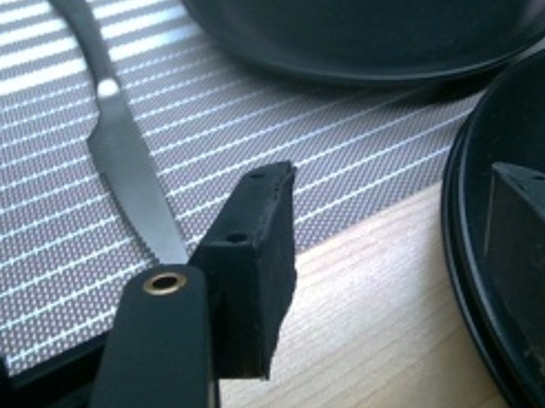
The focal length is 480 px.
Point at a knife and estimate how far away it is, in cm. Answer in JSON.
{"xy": [127, 154], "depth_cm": 19.8}
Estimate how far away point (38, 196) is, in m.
0.19
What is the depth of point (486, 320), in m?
0.12
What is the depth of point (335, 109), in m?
0.22
